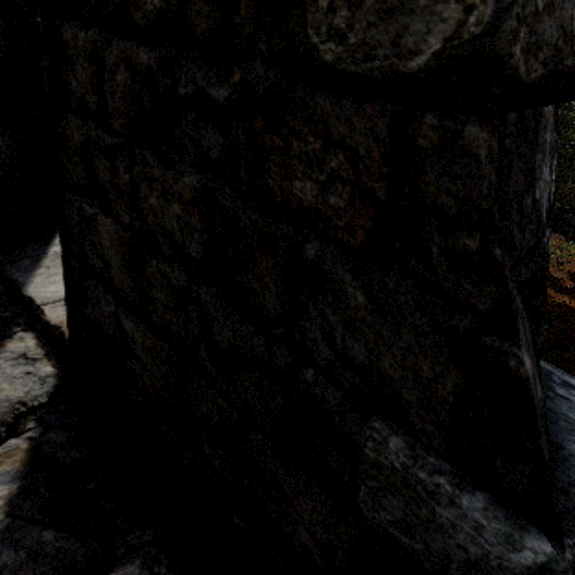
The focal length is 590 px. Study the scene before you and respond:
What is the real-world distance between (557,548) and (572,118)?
18726 millimetres

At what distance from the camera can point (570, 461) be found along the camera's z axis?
1.77 metres

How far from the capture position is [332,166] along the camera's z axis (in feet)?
5.54

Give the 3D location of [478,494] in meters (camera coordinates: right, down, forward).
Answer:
(0.49, 0.52, 1.65)

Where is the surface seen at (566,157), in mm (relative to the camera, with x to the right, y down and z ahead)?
(6705, -3224, 14052)

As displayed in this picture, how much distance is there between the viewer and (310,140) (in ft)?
5.66

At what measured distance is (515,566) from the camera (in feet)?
5.27

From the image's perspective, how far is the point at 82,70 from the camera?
278cm

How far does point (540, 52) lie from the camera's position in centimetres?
130

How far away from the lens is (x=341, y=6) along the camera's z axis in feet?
4.73

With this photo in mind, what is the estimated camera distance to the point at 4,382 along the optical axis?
3.80 metres

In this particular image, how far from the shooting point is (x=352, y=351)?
6.15ft

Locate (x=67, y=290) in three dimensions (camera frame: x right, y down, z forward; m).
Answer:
(-1.39, -0.01, 3.73)

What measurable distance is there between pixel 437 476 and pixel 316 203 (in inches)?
32.6
